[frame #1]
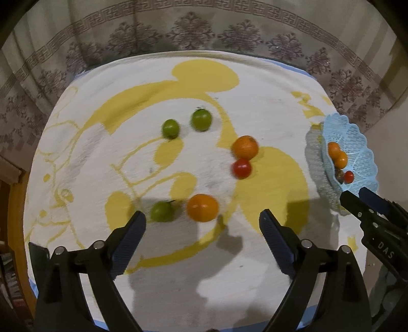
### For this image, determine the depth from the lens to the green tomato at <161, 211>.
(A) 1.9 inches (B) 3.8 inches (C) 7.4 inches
C

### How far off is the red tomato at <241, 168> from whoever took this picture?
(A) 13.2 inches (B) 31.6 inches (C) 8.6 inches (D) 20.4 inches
C

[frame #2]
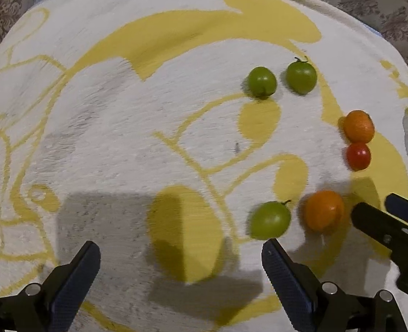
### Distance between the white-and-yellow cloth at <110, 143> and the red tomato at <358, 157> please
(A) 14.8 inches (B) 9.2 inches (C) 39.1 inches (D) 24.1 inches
B

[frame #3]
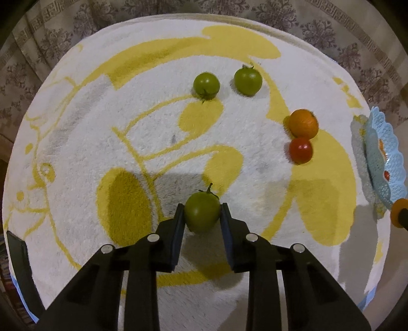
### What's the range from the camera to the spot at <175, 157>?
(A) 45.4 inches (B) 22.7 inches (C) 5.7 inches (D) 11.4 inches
C

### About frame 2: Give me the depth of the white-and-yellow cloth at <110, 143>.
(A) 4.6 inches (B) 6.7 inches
B

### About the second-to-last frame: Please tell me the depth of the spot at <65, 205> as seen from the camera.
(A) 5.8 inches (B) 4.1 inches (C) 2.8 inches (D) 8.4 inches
A

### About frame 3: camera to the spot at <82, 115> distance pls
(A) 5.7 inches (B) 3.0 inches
A

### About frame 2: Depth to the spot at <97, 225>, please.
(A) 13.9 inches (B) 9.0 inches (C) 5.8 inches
C

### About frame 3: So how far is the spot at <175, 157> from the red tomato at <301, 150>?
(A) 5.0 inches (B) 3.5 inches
A

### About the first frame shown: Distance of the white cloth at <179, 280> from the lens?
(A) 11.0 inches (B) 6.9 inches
B

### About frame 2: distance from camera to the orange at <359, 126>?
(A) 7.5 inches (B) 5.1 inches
A

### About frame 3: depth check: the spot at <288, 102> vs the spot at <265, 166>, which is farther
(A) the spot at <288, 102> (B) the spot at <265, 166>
A

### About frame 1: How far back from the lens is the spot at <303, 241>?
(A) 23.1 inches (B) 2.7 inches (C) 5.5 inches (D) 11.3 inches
B

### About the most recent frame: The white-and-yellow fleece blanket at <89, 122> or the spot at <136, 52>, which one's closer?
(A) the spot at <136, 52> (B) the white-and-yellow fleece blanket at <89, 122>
B

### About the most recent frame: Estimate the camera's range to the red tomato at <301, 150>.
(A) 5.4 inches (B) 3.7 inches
A

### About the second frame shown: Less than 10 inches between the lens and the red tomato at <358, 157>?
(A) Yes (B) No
A

